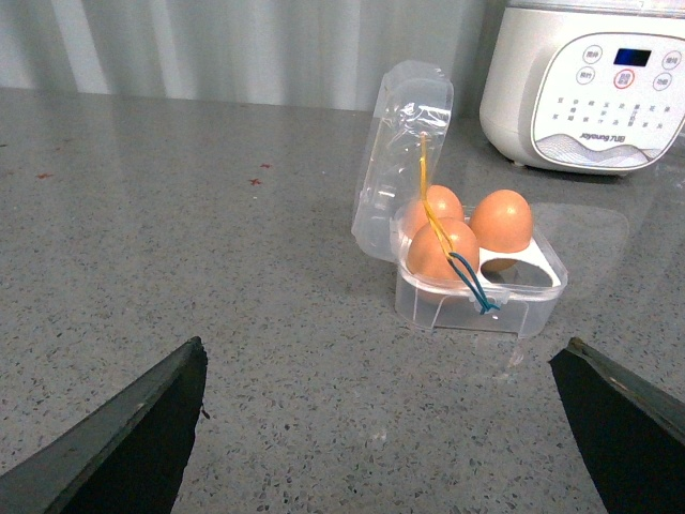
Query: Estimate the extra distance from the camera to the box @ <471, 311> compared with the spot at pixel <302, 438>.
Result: approximately 0.056 metres
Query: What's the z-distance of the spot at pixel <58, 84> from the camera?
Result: approximately 0.731 metres
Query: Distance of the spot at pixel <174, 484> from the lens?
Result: approximately 0.086 metres
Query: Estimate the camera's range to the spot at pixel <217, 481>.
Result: approximately 0.171 metres
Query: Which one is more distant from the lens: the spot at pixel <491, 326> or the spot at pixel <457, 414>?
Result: the spot at pixel <491, 326>
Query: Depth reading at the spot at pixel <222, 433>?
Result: approximately 0.189 metres
